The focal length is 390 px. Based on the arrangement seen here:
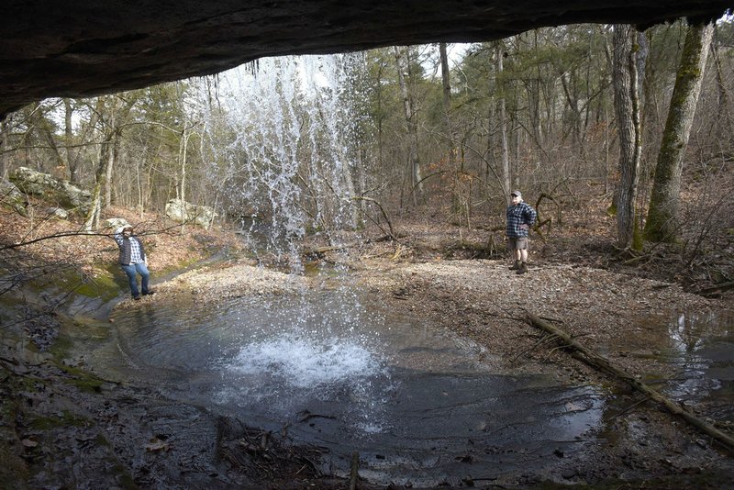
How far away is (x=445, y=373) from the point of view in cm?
597

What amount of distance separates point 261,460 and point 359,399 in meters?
1.75

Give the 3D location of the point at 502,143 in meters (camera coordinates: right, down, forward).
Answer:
(5.75, -4.30, 16.53)

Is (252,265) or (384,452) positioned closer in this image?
(384,452)

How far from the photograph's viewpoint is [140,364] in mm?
6766

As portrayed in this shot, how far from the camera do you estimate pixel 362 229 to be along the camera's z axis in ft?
65.1

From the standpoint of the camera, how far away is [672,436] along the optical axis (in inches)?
160

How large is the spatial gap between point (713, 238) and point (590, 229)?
4.28 metres

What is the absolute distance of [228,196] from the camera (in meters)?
32.0

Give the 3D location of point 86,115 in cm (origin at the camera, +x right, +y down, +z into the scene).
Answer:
(-1259, -583, 1748)

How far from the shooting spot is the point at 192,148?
85.3ft

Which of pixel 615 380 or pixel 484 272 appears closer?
pixel 615 380

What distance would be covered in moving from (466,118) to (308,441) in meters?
17.3

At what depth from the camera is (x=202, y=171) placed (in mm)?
28547

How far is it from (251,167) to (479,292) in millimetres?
12338

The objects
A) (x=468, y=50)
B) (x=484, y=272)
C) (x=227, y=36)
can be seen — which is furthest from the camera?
(x=468, y=50)

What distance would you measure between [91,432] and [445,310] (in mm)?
6452

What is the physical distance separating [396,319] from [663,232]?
7762 mm

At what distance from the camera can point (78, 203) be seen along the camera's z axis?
56.9 feet

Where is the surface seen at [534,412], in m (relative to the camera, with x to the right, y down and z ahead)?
(2.06, 2.06, 4.80)

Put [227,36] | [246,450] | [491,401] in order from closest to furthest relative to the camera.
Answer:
[227,36] < [246,450] < [491,401]

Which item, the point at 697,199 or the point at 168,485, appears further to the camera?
the point at 697,199

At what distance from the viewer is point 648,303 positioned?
7.82m
